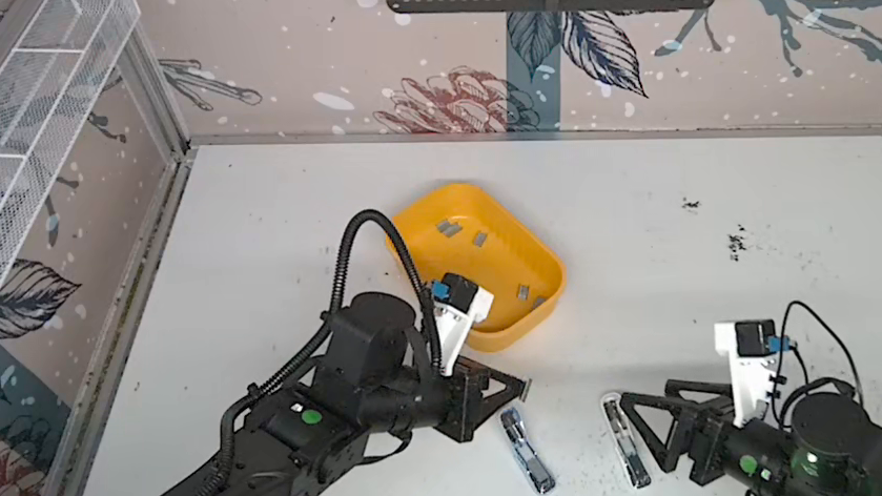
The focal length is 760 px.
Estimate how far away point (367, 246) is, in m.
1.112
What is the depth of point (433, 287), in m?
0.720
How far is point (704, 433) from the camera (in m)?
0.659
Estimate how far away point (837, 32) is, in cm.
114.0
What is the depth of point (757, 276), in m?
1.064
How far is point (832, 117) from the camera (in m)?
1.258
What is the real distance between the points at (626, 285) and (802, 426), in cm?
47.9
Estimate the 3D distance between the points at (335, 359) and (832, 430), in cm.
39.2
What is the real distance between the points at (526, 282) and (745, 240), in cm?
32.9
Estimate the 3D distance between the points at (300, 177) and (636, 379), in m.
0.601
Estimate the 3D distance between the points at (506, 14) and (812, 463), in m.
0.752
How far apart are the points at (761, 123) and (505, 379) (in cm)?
72.7
